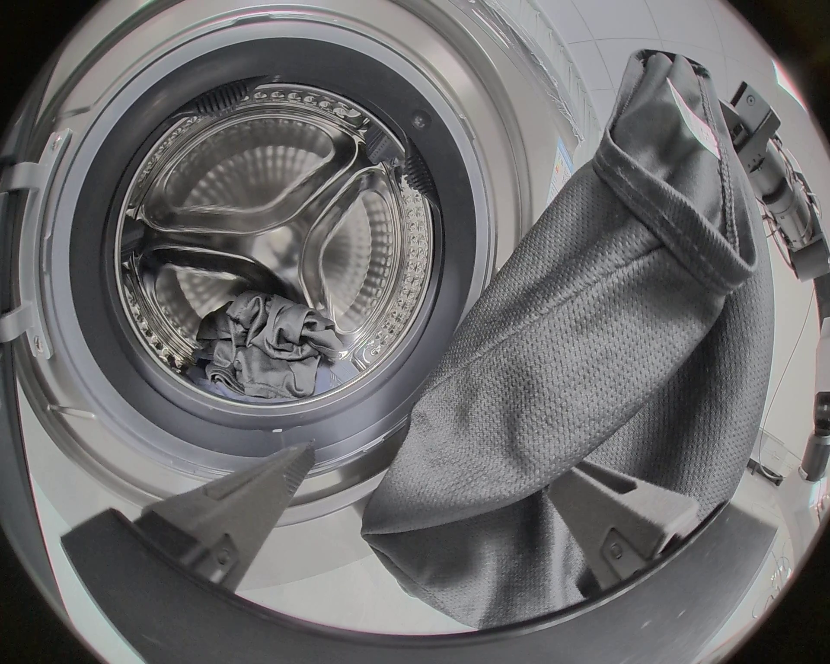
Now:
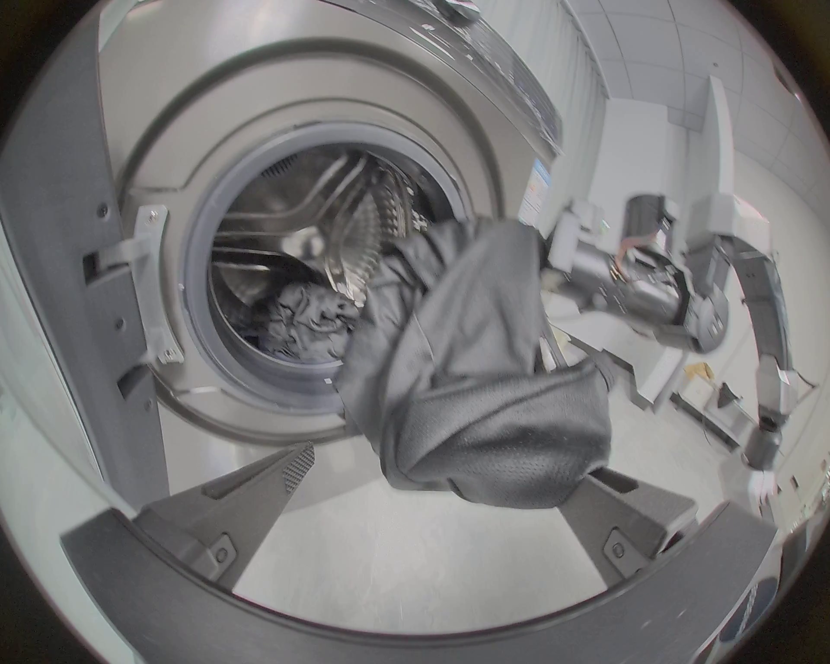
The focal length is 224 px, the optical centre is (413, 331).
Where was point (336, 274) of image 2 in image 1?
[314, 291]
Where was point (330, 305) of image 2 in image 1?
[293, 322]
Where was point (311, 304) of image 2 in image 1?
[268, 319]
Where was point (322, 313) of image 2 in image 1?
[280, 332]
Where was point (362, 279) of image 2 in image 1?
[348, 301]
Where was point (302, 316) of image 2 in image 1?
[257, 336]
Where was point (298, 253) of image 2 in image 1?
[267, 260]
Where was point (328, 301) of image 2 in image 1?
[291, 318]
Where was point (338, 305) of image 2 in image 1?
[305, 323]
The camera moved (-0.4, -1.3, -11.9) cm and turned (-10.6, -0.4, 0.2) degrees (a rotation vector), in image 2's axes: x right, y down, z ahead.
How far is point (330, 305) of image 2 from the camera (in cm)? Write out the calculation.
In image 1: (293, 322)
Lens distortion: too large to triangulate
Depth by eye: about 36.7 cm
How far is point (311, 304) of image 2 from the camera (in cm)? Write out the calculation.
In image 1: (268, 319)
Lens distortion: too large to triangulate
Depth by eye: about 36.1 cm
